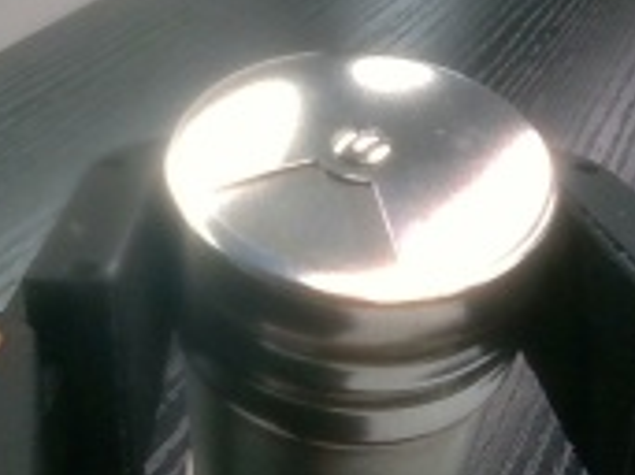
Prompt: does the spot at pixel [291, 90] sit closer to the lens than the spot at pixel [558, 35] does
Answer yes or no.
Response: Yes

Prompt: Determine whether the spot at pixel [142, 46] is located at a distance greater than 10cm from the camera. Answer yes or no.
Response: Yes

Prompt: Work out which of the spot at pixel [94, 120] and the spot at pixel [317, 413] is closer to the camera. Reply in plain English.
Response: The spot at pixel [317, 413] is nearer.

Prompt: From where this photo was taken, how far away is the spot at pixel [206, 313]? Roughly is fine. Reply in plain English.
Response: Maybe 8cm.

Prompt: Camera distance of the spot at pixel [254, 87]? Roughly is fine. Reply in plain English.
Response: Estimated at 9cm.

Prompt: what is distance between the spot at pixel [206, 313] and the spot at pixel [142, 46]
Roughly is fine. Reply in plain English.
Response: About 18cm, straight-line.

